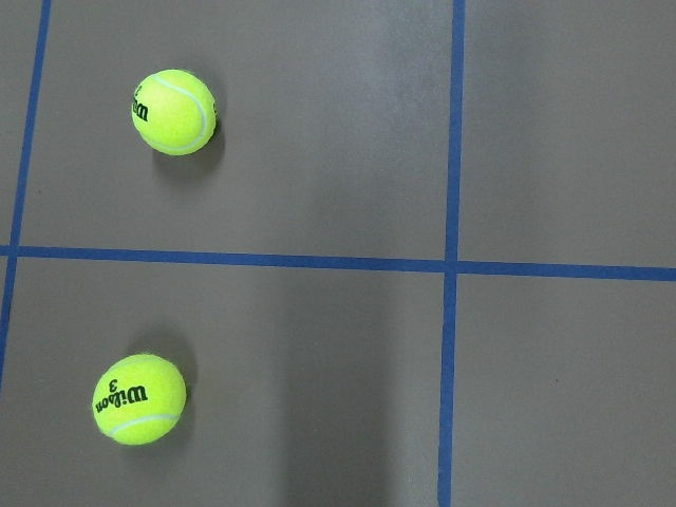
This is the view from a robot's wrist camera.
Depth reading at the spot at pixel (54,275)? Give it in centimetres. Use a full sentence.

The depth at the spot at pixel (54,275) is 45 cm.

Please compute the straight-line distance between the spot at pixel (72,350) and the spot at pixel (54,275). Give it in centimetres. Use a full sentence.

The Euclidean distance from the spot at pixel (72,350) to the spot at pixel (54,275) measures 7 cm.

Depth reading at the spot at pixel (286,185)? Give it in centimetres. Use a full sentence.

The z-distance from the camera to the spot at pixel (286,185) is 42 cm.

